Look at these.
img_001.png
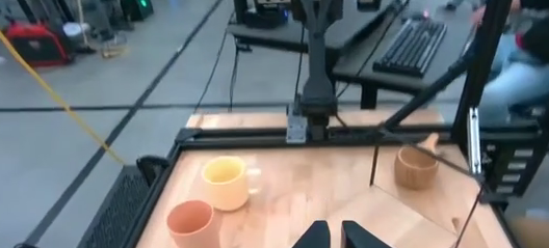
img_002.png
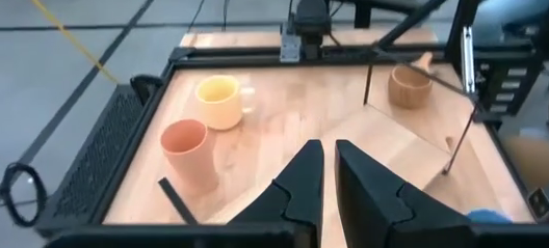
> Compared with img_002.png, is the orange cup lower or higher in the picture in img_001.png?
lower
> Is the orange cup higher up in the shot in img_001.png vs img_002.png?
no
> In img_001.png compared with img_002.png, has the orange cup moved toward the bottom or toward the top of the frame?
toward the bottom
